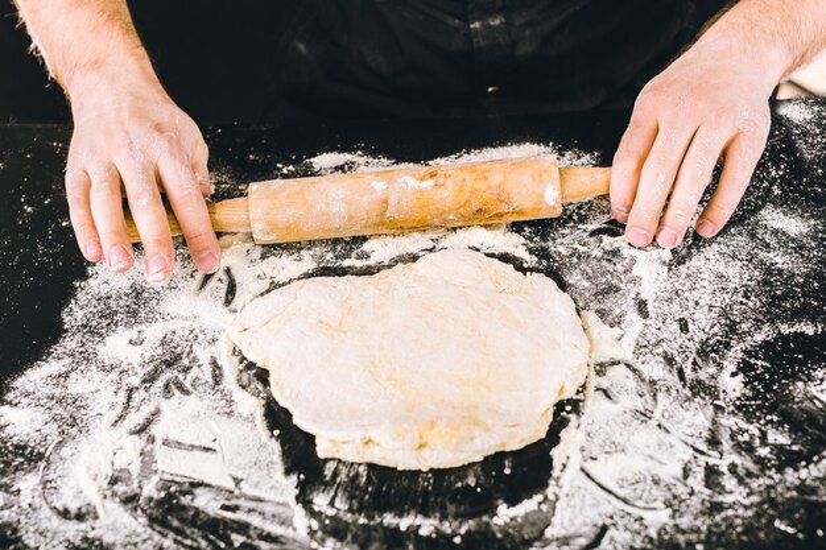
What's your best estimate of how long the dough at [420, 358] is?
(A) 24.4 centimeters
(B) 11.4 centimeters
A
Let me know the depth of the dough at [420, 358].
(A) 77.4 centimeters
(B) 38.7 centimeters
A
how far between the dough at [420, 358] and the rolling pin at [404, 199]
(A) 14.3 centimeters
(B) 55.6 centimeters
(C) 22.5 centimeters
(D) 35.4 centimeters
A
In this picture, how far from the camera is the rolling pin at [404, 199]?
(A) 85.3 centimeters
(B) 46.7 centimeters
A
